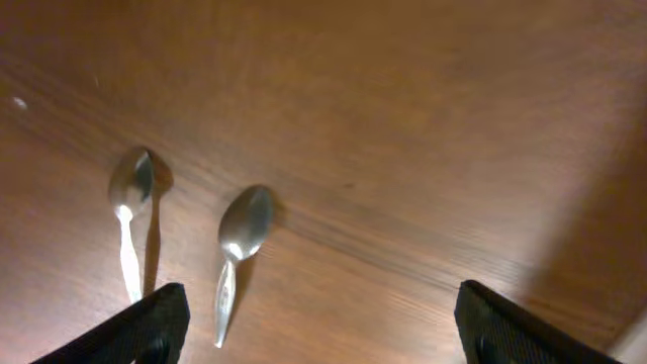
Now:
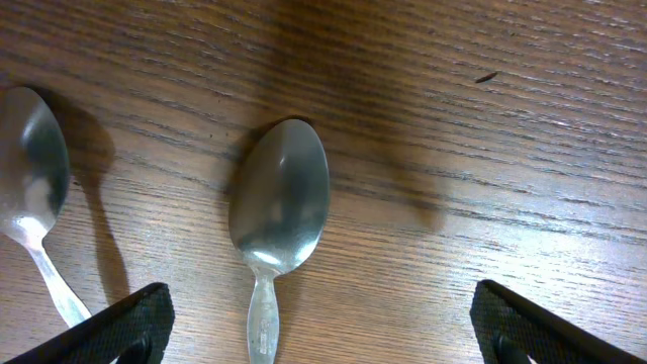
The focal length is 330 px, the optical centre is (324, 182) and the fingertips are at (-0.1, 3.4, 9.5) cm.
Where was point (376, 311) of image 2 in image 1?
[290, 300]
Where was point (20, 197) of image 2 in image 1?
[125, 195]
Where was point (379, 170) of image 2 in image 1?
[299, 219]
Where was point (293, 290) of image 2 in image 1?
[247, 276]
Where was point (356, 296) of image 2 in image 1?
[280, 288]
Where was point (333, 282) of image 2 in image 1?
[269, 276]
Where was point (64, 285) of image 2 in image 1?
[131, 247]
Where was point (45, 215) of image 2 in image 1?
[137, 208]
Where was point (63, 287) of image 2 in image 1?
[130, 248]
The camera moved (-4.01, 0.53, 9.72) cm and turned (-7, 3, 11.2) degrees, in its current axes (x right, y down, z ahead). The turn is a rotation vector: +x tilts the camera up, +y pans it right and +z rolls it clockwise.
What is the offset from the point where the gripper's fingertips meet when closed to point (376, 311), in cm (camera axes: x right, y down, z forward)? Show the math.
Same point in image 1: (290, 300)
Lens distortion: small
With the camera's turn undone = (290, 300) rotated by (7, -3, -11.2) degrees = (293, 263)
Parallax in x = 293 - 376 = -83 px
Pixels from centre = 293 - 324 = -31 px
Depth = (focal length × move right - pixels from centre × move ahead) / parallax = (330 × (-4.01) - (-31) × 9.72) / (-83) = (-1323.3 - (-301.32)) / (-83) = -1021.98 / (-83) = 12.3 cm
Right of the camera = (x - centre x) × depth / focal length = (376 - 324) × 12.3 / 330 = 1.9 cm
Down from the camera = (y - centre y) × depth / focal length = (311 - 182) × 12.3 / 330 = 4.8 cm
From the fingertips = (right, down, depth) - fingertips = (1.9, 4.8, 12.3) - (-0.1, 3.4, 9.5) = (2.0, 1.4, 2.8) cm
Between the fingers? no
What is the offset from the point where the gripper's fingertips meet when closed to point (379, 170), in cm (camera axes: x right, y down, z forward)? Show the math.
Same point in image 1: (299, 219)
Lens distortion: small
With the camera's turn undone = (299, 219) rotated by (7, -3, -11.2) degrees = (286, 185)
Parallax in x = 286 - 379 = -93 px
Pixels from centre = 286 - 324 = -38 px
Depth = (focal length × move right - pixels from centre × move ahead) / parallax = (330 × (-4.01) - (-38) × 9.72) / (-93) = (-1323.3 - (-369.36)) / (-93) = -953.94 / (-93) = 10.3 cm
Right of the camera = (x - centre x) × depth / focal length = (379 - 324) × 10.3 / 330 = 1.7 cm
Down from the camera = (y - centre y) × depth / focal length = (170 - 182) × 10.3 / 330 = -0.4 cm
From the fingertips = (right, down, depth) - fingertips = (1.7, -0.4, 10.3) - (-0.1, 3.4, 9.5) = (1.8, -3.8, 0.8) cm
Between the fingers? no
